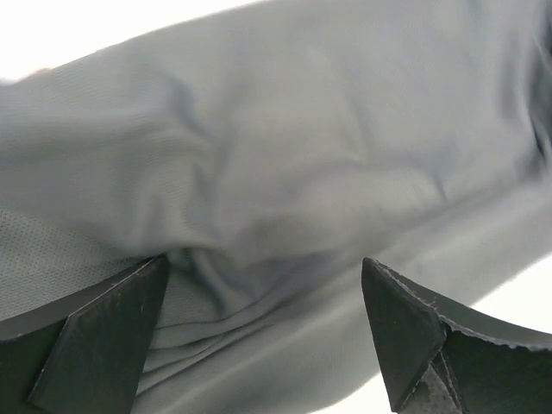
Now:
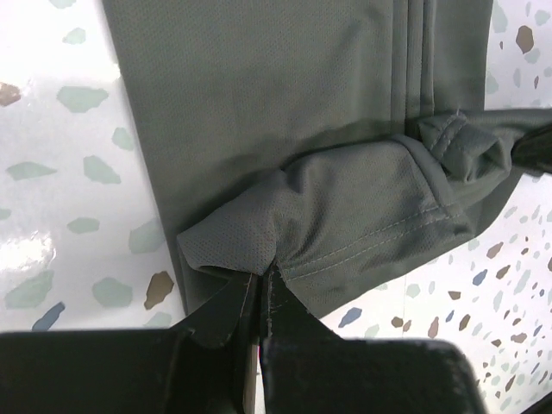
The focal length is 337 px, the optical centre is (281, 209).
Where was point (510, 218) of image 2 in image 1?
out of view
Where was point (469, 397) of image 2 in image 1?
on the gripper
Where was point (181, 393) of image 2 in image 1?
on the gripper
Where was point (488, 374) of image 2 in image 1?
out of view
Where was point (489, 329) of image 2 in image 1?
out of view
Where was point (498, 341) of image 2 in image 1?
out of view
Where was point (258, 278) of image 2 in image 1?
on the gripper
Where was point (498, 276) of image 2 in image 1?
out of view
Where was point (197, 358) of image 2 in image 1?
on the gripper
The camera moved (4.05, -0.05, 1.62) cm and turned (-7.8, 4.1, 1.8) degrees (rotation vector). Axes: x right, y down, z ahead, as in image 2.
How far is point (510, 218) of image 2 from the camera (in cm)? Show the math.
In image 1: out of view, so can't triangulate
Depth by eye ≈ 28.0 cm
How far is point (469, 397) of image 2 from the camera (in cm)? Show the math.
In image 1: it moves with the camera, so can't triangulate
Depth by eye ≈ 3.0 cm
